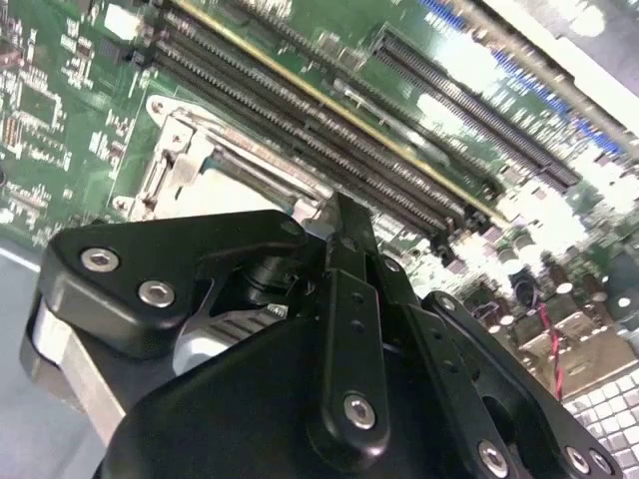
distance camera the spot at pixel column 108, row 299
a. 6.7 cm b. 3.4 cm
a
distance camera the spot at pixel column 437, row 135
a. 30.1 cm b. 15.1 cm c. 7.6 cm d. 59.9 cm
b
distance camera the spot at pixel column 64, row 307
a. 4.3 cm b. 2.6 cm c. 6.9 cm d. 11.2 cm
c
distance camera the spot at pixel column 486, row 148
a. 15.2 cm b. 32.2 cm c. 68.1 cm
a
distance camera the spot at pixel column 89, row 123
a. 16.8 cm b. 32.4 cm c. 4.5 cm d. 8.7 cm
a
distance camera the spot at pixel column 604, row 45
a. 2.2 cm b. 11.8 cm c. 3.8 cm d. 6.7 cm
d
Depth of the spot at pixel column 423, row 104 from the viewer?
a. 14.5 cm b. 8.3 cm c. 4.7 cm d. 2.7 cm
a
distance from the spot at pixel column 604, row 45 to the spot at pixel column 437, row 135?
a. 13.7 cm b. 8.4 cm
b
